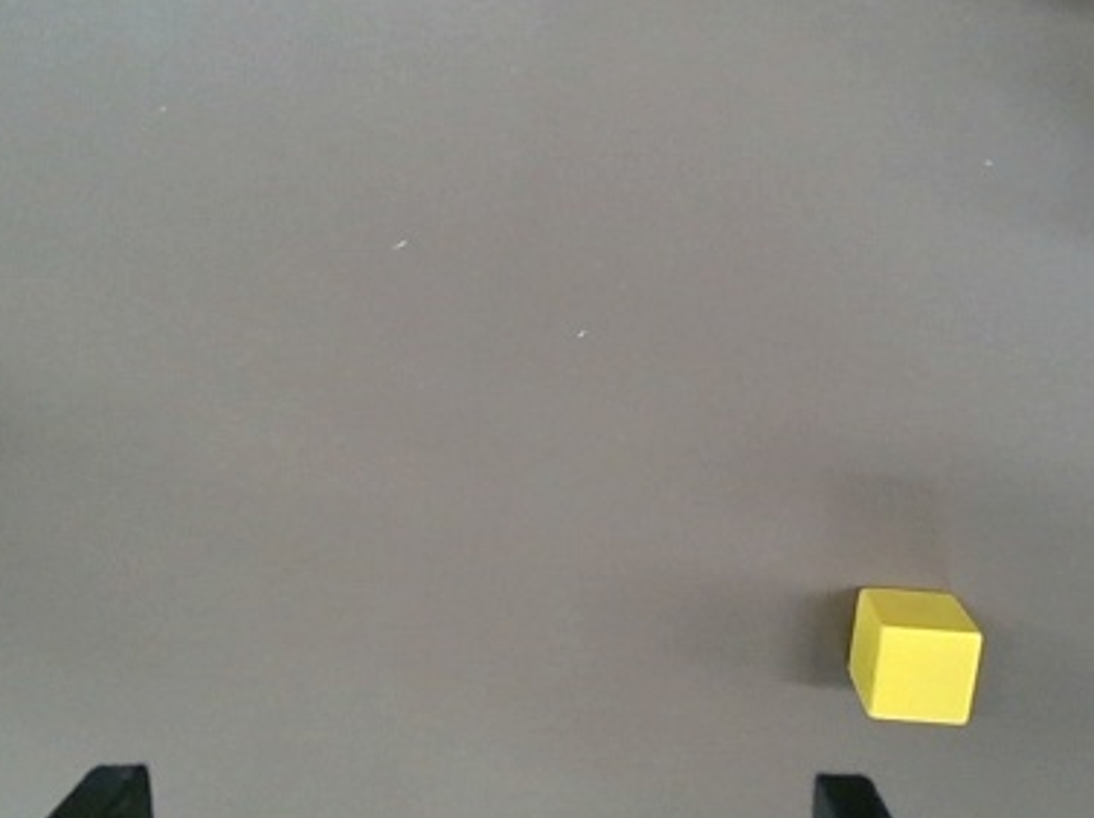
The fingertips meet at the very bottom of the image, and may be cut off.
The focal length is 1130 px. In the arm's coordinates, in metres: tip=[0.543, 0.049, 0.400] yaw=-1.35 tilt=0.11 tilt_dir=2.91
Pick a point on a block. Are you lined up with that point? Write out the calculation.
Block: pixel (918, 657)
Where the gripper would land: (575, 340)
Offset right in the picture ≈ 0.167 m
Offset up in the picture ≈ -0.149 m
Picture right, in the arm's axes = (cos(yaw), sin(yaw)) = (cos(-1.35), sin(-1.35)) = (0.219, -0.976)
Picture up, in the arm's axes = (-sin(yaw), cos(yaw)) = (0.976, 0.219)
Move = offset right × picture right + offset up × picture up = 0.167 × (0.219, -0.976) + (-0.149) × (0.976, 0.219) = (-0.109, -0.196) m
Goal = tip + move = (0.543, 0.049) + (-0.109, -0.196) = (0.434, -0.147) m
Length of the move = √((-0.109)² + (-0.196)²) = 0.224 m
Lined up (within 0.02 m)? 0.224 ≥ 0.02, so no
